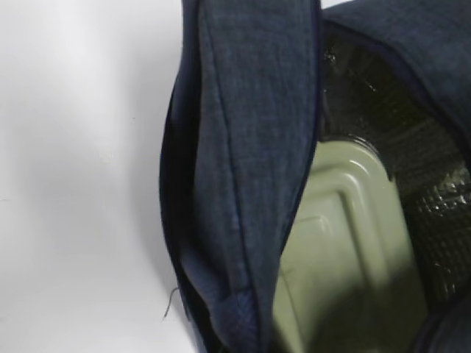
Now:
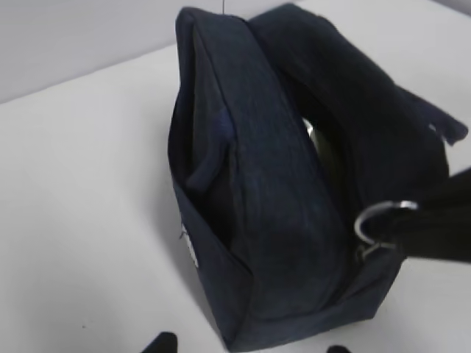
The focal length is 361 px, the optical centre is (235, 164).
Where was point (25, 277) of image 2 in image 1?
[3, 220]
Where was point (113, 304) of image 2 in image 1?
[101, 262]
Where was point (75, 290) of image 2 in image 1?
[60, 243]
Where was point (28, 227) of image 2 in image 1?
[4, 161]
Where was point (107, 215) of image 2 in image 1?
[96, 161]
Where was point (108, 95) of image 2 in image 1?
out of view
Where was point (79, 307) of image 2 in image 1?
[65, 261]
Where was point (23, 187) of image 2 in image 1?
out of view
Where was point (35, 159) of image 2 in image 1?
[8, 70]
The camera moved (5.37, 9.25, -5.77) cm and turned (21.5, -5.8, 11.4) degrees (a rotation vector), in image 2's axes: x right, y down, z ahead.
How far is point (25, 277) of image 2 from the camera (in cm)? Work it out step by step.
Match in image 1: (3, 220)
Lens distortion: small
Corrected for the turn = (3, 220) rotated by (-21.5, 5.8, -11.4) degrees = (50, 415)
Parallax in y = 415 − 277 = 138 px
Pixels from centre = 415 − 164 = 251 px
Depth = (focal length × move down − pixels from centre × move ahead) / parallax = (361 × 9.25 − 251 × (-5.77)) / 138 = (3339.25 − (-1448.27)) / 138 = 4787.52 / 138 = 34.7 cm
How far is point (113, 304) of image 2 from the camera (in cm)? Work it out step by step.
Match in image 1: (101, 262)
Lens distortion: small
Corrected for the turn = (101, 262) rotated by (-21.5, 5.8, -11.4) degrees = (158, 454)
Parallax in y = 454 − 304 = 150 px
Pixels from centre = 454 − 164 = 290 px
Depth = (focal length × move down − pixels from centre × move ahead) / parallax = (361 × 9.25 − 290 × (-5.77)) / 150 = (3339.25 − (-1673.3)) / 150 = 5012.55 / 150 = 33.4 cm
